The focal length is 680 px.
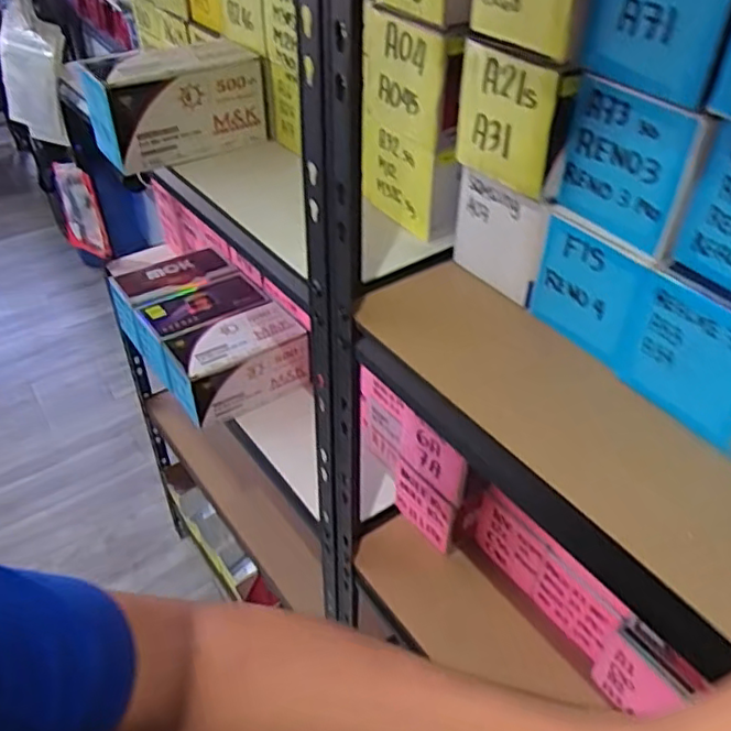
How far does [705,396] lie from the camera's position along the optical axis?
17.77 inches

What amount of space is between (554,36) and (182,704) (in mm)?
456

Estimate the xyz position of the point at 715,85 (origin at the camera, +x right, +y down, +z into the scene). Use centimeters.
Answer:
(19.3, -15.4, 37.5)

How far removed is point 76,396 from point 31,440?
187mm

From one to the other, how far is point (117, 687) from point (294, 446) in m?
0.726

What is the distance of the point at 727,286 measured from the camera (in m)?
0.423

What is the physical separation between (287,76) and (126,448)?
4.515ft

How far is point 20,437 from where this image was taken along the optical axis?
74.55 inches

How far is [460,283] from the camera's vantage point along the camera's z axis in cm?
60.0

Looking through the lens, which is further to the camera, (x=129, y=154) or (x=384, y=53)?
(x=129, y=154)

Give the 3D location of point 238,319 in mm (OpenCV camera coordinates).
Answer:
(-176, -63, 939)

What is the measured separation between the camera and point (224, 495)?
4.525 feet

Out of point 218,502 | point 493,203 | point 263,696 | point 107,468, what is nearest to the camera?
point 263,696

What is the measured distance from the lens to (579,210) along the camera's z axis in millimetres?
491

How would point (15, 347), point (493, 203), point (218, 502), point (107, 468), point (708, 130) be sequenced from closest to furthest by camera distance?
point (708, 130)
point (493, 203)
point (218, 502)
point (107, 468)
point (15, 347)

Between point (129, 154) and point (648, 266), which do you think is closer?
point (648, 266)

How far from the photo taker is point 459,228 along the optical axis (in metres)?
0.605

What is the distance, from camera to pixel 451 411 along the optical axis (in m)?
0.502

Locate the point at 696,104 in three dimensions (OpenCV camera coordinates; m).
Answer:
(0.190, -0.150, 0.390)

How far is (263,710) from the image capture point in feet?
1.079

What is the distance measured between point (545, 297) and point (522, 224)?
0.201 ft

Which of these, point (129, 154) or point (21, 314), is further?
point (21, 314)

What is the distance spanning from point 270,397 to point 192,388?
129 mm
